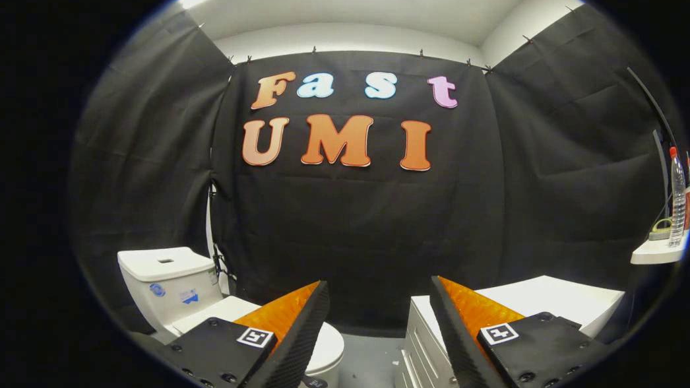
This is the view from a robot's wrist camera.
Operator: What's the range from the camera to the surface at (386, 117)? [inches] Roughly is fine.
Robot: 46
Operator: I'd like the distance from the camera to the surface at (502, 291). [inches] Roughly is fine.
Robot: 20
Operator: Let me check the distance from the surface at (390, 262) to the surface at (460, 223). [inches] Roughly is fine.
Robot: 19
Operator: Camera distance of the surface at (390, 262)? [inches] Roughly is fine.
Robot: 44
